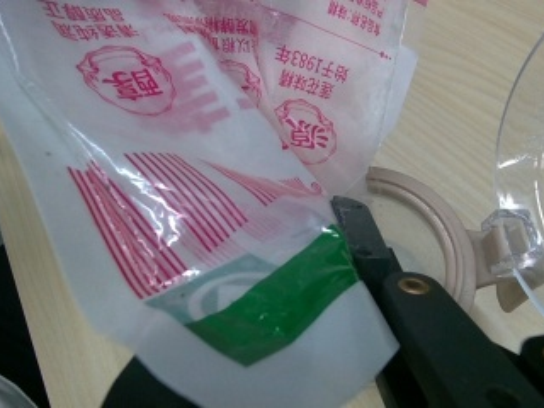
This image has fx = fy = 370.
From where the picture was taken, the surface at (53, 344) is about 9.6 in away.
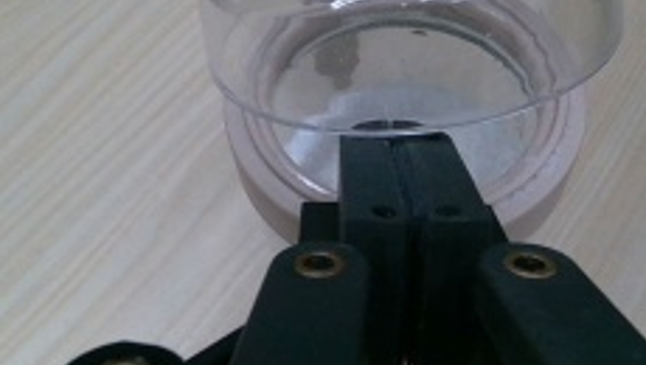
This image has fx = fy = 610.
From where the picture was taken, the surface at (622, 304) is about 7.7 in away.
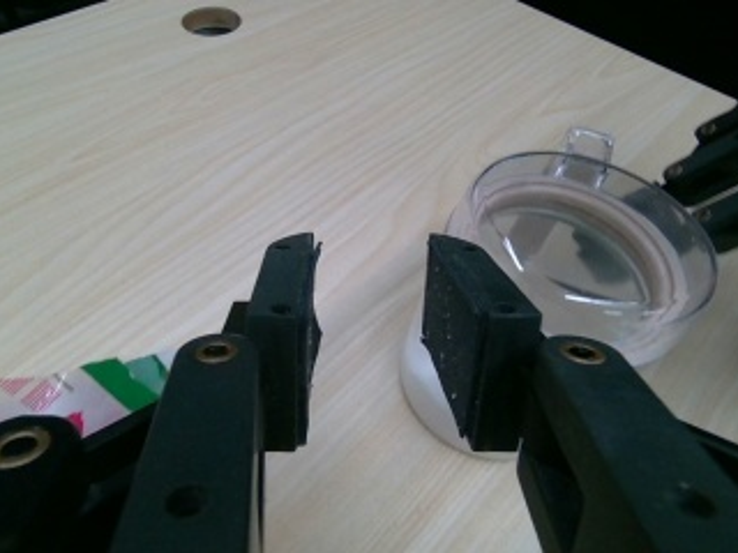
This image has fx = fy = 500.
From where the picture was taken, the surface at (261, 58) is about 15.0 in away.
